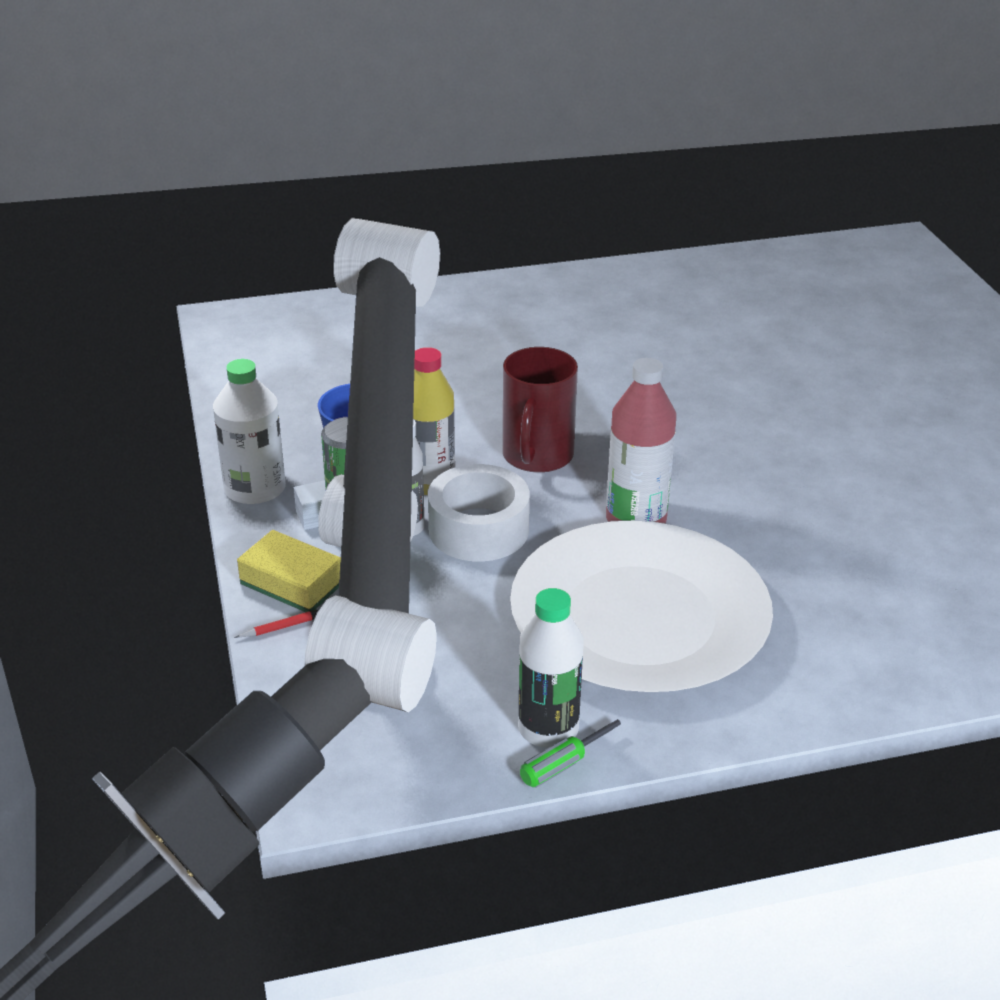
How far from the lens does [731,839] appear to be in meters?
2.303

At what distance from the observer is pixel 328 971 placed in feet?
2.926

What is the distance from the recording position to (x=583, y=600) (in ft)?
4.741

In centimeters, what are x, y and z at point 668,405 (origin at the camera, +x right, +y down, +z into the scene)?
(17.0, -9.5, 146.8)

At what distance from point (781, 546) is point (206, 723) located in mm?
1306

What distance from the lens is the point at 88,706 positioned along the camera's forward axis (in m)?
2.531

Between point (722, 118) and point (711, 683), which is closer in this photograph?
point (711, 683)

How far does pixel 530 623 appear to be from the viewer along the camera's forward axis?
1240 mm

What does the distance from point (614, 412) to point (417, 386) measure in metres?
0.209

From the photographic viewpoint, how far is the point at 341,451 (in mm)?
1437

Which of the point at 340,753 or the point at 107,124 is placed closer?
the point at 340,753

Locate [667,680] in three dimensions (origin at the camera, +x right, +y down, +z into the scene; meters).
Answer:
(0.154, 0.166, 1.338)

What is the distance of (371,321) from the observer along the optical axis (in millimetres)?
1116

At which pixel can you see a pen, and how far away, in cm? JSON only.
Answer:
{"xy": [280, 624], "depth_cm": 140.8}

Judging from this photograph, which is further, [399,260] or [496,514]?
[496,514]

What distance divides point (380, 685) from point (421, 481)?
0.595m

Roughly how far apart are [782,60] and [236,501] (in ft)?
10.781

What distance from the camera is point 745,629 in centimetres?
139.7
